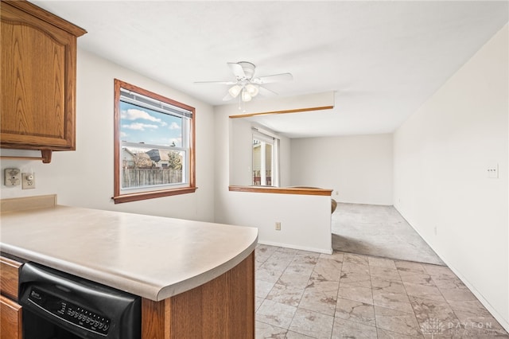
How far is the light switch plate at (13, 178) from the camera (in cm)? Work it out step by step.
Endpoints: (11, 167), (11, 187)
Actual size ≈ 13.6 cm
Size in pixels = 187 − 167 = 20 px
Focal length ≈ 230 px
Distance = focal length × actual size / size in pixels = 230 × 13.6 / 20 = 156.4 cm
